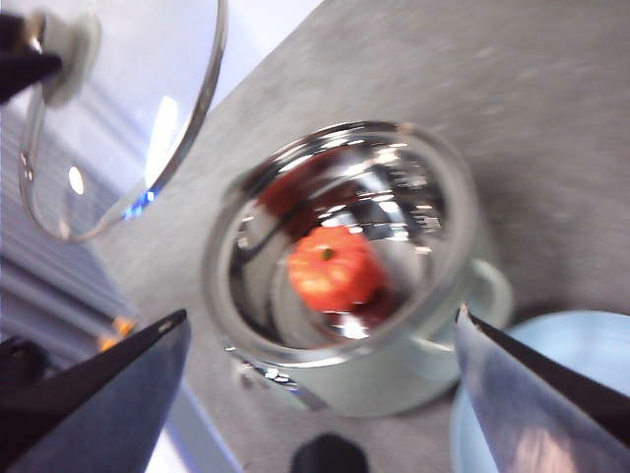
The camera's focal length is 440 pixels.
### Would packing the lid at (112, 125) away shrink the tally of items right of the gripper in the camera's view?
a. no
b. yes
a

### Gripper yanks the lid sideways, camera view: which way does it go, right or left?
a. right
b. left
a

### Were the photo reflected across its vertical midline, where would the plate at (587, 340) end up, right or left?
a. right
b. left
b

